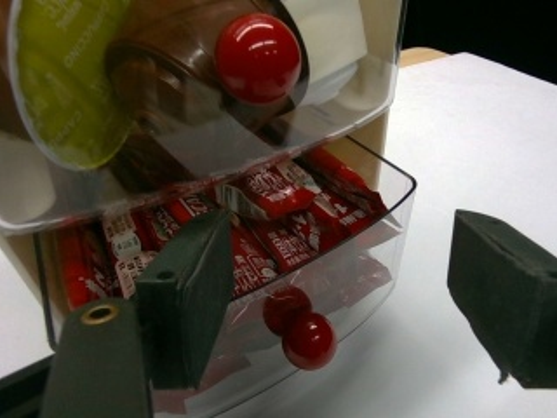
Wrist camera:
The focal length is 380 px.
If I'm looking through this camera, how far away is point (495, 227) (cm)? 8.5 cm.
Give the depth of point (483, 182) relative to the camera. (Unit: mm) 263 mm.
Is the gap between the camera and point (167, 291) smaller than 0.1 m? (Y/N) Y.
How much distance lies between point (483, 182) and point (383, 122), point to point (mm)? 166 mm.
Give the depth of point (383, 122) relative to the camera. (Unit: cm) 13.9 cm.
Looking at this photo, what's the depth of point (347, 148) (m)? 0.153 m.
